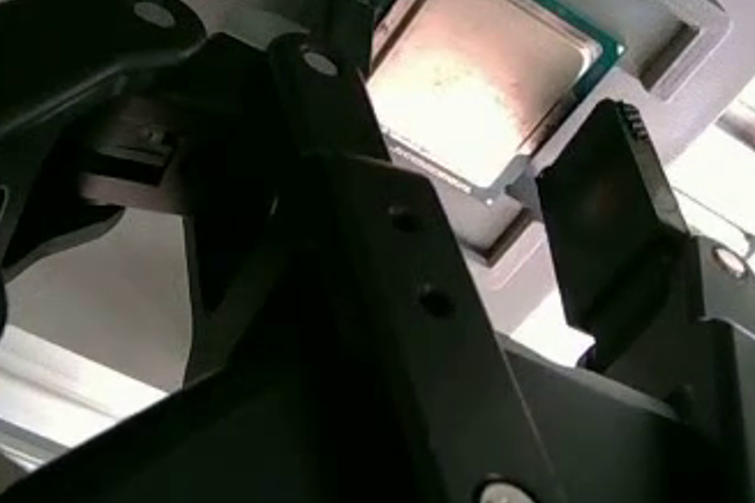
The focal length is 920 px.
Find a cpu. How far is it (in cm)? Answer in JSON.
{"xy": [486, 54], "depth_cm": 14.4}
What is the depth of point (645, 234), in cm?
12.6
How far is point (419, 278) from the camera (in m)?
0.082
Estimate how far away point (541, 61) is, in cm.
14.6
